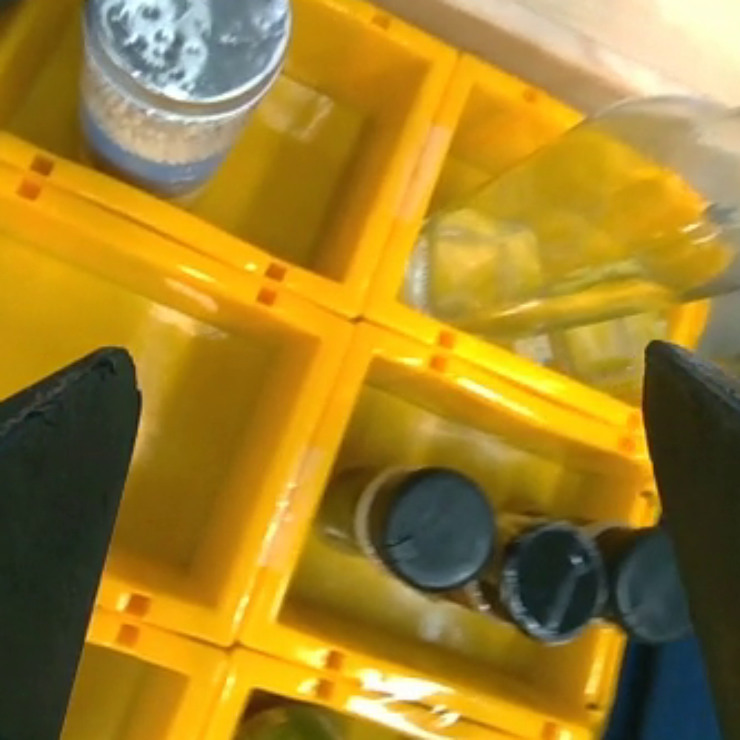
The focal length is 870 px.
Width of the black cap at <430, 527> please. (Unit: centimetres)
4.0 cm.

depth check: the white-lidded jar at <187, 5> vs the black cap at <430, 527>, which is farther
The black cap.

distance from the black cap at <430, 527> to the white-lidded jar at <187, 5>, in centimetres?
18.0 cm.

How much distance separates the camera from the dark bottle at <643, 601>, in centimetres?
30.6 cm.

